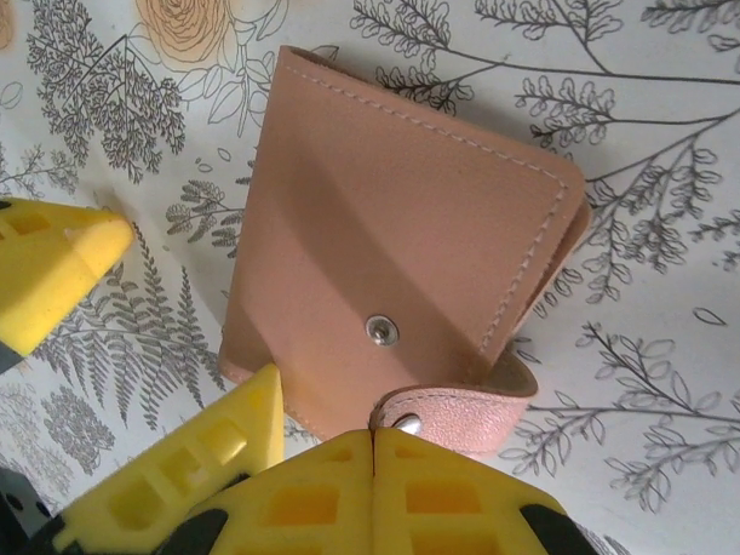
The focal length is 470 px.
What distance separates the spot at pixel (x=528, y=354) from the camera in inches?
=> 4.5 inches
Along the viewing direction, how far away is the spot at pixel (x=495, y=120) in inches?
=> 4.0 inches
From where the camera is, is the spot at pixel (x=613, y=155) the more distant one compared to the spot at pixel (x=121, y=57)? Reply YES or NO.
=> NO
